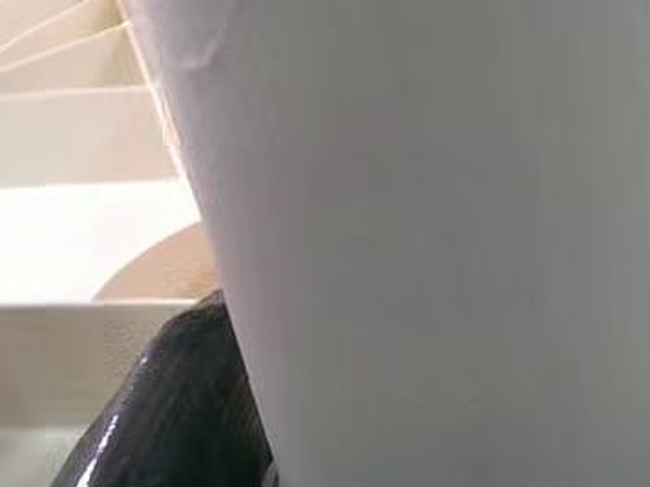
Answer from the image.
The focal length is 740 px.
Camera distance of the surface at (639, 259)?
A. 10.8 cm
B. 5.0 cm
B. 5.0 cm
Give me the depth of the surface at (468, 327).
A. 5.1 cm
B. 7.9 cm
A. 5.1 cm
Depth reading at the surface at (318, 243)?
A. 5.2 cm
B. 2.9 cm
A. 5.2 cm
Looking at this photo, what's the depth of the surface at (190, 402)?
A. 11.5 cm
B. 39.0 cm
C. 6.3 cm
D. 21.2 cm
C. 6.3 cm
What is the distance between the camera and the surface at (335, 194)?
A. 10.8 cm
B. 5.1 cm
B. 5.1 cm
